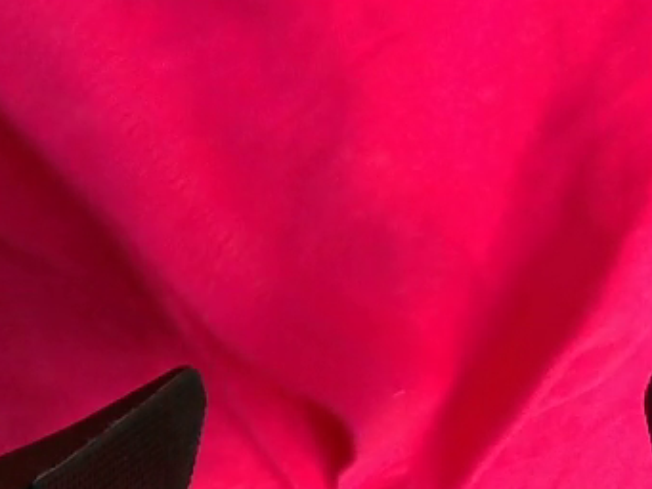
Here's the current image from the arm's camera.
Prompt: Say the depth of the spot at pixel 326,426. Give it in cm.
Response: 17.4 centimeters.

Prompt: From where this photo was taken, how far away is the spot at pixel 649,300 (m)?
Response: 0.176 meters.

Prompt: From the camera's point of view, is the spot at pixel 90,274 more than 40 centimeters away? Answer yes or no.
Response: No.

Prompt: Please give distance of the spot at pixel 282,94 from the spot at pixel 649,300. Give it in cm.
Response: 10.0 centimeters.

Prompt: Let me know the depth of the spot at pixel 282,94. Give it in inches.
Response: 6.2 inches.

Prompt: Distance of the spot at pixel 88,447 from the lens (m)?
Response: 0.106 meters.

